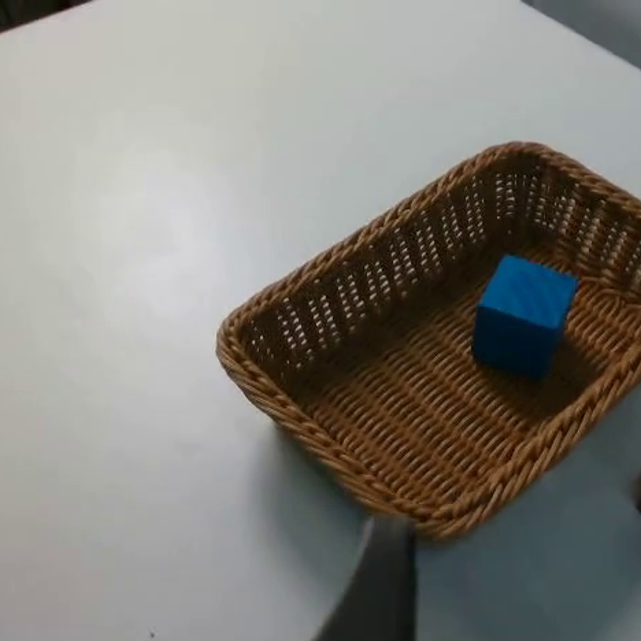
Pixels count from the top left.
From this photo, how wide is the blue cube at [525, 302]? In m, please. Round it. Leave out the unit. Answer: 0.05
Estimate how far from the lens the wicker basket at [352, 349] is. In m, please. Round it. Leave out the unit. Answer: 0.55
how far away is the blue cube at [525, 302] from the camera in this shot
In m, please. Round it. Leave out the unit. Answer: 0.51
